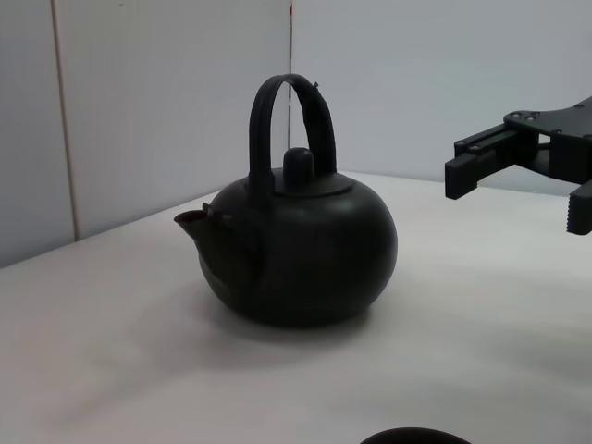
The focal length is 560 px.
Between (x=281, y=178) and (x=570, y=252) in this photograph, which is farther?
(x=570, y=252)

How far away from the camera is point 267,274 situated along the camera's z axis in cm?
33.0

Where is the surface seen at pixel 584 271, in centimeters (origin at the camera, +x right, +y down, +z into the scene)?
(24.0, 3.9, 46.5)

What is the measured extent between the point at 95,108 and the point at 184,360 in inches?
11.62

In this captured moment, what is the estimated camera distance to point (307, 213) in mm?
335

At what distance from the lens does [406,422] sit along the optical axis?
0.276 meters

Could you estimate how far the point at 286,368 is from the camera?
0.319 m

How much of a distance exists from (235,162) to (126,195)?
194 millimetres

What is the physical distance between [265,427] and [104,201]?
349mm

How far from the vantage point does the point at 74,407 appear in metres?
0.284

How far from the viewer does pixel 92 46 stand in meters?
0.510

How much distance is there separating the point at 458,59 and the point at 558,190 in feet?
0.681

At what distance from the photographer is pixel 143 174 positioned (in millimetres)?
591

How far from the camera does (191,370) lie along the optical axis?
0.317 metres

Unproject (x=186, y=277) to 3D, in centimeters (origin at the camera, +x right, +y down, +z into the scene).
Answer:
(-8.1, 4.2, 44.3)

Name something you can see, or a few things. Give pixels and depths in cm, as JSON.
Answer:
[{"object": "teapot", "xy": [296, 254], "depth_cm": 32.8}]

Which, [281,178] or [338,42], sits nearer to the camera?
[281,178]

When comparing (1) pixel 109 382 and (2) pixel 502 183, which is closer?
(1) pixel 109 382
